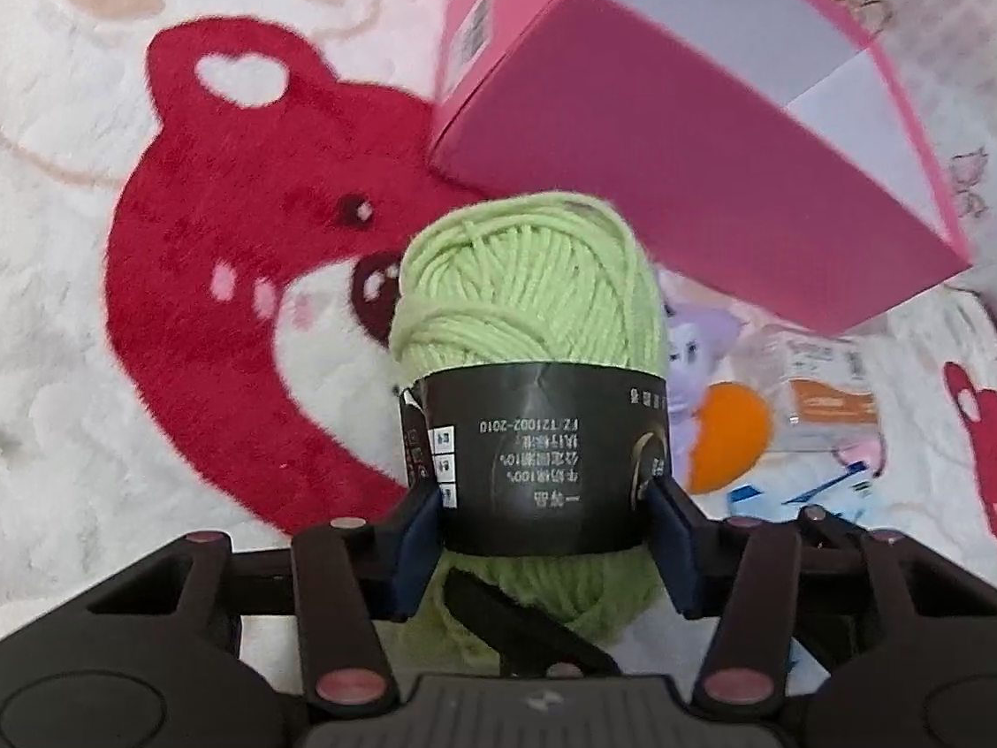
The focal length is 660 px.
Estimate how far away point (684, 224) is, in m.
0.317
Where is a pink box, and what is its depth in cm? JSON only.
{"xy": [676, 150], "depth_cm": 26.8}
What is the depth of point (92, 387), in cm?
16.7
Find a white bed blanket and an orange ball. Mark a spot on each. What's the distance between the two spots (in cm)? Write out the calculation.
White bed blanket: pixel (4, 327), depth ≈ 15.5 cm
Orange ball: pixel (729, 438), depth ≈ 28.6 cm
Offset in the image plane ≈ 25.5 cm
Depth offset = 28.6 − 15.5 = 13.1 cm
Straight-line distance = √(offset in the image plane² + depth offset²) = √(25.5² + 13.1²) = 28.7 cm
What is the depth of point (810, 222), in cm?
31.5
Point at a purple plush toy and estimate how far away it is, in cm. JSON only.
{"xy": [698, 354], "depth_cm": 28.9}
